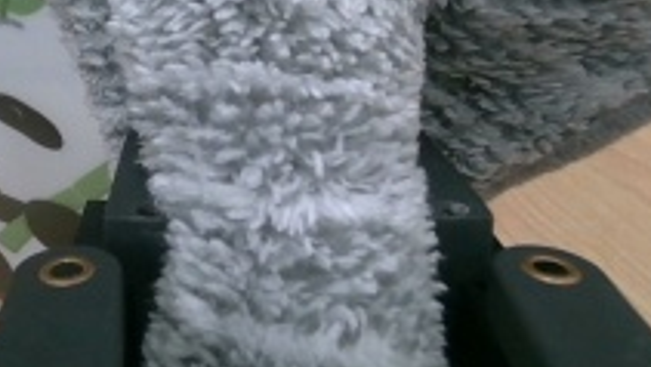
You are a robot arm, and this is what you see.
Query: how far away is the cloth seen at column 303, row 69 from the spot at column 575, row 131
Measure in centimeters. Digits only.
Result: 4.7
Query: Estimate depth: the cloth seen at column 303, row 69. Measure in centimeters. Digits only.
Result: 7.0
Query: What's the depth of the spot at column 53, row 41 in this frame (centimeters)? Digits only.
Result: 13.6
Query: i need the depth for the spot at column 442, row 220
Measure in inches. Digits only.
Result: 3.2
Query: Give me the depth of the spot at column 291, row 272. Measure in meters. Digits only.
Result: 0.072
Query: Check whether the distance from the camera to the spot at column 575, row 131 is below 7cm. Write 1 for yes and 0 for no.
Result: 0
